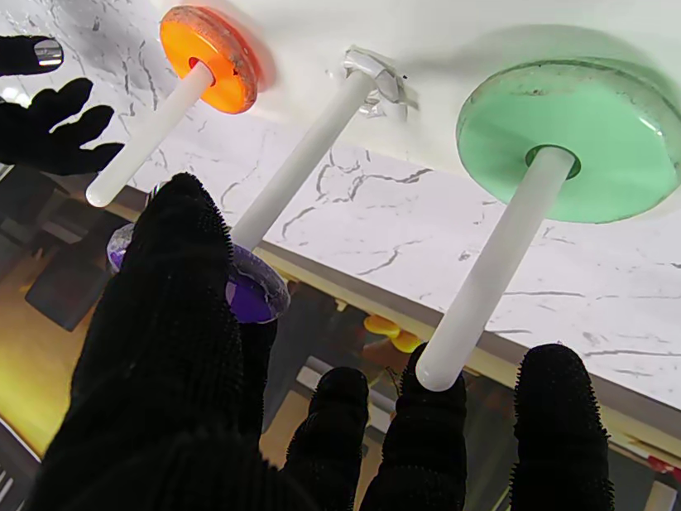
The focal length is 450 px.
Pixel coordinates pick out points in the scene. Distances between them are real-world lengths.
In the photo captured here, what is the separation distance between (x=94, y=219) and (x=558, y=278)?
1000mm

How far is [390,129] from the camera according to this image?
184 mm

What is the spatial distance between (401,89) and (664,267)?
0.517 feet

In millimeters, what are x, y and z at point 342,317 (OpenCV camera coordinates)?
(1, 100, 725)

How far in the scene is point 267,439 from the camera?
674 mm

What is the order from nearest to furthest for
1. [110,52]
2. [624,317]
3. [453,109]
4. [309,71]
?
[453,109] → [309,71] → [624,317] → [110,52]

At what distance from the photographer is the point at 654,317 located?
0.859ft

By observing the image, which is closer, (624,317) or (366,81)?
(366,81)

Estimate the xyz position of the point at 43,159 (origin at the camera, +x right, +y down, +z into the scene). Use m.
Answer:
(-0.224, -0.073, 0.323)

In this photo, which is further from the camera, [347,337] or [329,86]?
[347,337]

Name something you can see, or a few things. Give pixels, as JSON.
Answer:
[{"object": "purple ring", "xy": [251, 286]}, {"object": "green ring", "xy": [574, 138]}, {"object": "orange ring", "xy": [210, 58]}]

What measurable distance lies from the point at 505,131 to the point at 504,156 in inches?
0.41

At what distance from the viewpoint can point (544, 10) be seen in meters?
0.12

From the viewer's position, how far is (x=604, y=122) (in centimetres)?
11.8

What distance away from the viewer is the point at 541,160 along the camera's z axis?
13.4cm

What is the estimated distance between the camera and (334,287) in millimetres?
737

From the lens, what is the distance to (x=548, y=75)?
11.8 centimetres
